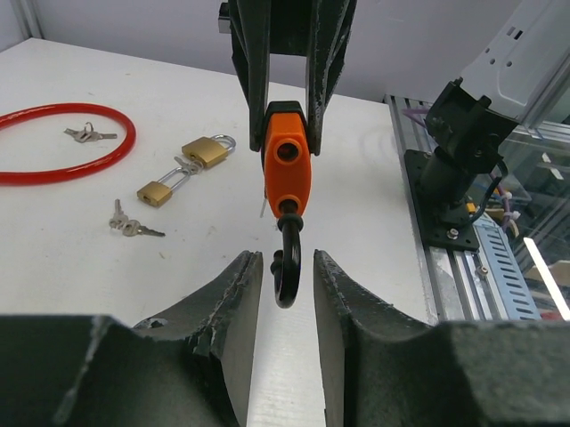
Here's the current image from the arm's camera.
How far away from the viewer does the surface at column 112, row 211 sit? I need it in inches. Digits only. 15.1
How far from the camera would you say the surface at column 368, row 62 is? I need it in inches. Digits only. 26.5
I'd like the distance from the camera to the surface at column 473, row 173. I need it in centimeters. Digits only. 41.2
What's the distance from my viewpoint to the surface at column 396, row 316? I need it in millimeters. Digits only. 79
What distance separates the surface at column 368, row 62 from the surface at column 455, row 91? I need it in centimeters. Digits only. 31.9
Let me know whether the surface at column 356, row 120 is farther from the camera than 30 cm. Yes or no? yes
